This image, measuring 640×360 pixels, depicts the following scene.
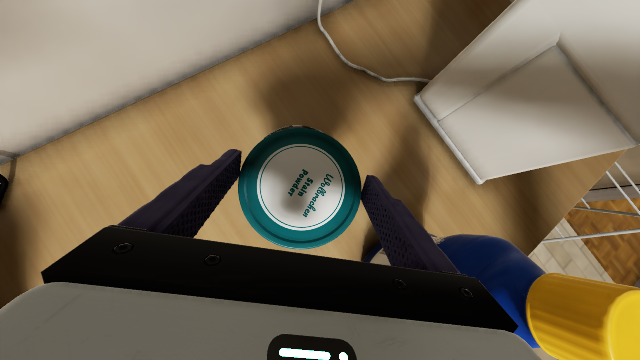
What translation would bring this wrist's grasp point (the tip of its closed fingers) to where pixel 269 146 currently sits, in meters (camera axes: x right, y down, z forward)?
(-0.031, -0.026, 0.000)

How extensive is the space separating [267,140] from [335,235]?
0.340ft

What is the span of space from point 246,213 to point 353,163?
4.14 inches

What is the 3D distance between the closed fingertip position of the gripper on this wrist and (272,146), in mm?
39

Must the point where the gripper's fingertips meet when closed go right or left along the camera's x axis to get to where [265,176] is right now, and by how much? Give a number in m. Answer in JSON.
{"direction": "left", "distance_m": 0.033}

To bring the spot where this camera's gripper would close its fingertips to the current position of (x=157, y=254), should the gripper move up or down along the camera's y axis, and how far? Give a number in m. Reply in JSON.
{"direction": "down", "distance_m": 0.025}

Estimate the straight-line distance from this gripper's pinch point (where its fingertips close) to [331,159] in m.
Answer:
0.030

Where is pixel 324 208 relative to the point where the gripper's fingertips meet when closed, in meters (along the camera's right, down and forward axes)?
(0.018, 0.030, -0.004)

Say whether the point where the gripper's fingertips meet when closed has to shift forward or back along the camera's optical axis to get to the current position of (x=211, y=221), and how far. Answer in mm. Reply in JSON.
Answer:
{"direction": "forward", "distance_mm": 126}

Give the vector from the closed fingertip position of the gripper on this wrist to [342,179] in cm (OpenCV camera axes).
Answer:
(3.5, 0.4, 0.5)

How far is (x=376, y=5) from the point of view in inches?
18.14

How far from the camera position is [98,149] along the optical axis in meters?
0.327

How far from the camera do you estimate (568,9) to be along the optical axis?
214 millimetres

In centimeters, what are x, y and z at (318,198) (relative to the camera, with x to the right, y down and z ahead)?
(-0.1, 1.7, 20.5)

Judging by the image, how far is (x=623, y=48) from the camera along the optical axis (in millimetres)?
201

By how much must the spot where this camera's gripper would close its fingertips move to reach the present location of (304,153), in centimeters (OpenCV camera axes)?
(0.0, -2.0, 0.4)

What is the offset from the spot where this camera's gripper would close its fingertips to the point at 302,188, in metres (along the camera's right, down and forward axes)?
(-0.001, 0.012, -0.003)

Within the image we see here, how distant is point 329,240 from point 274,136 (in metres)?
0.105

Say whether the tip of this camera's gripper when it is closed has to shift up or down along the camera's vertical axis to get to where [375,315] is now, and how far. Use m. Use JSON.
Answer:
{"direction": "down", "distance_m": 0.042}

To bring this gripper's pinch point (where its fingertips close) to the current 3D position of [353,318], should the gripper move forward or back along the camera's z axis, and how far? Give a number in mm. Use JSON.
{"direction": "back", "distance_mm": 149}
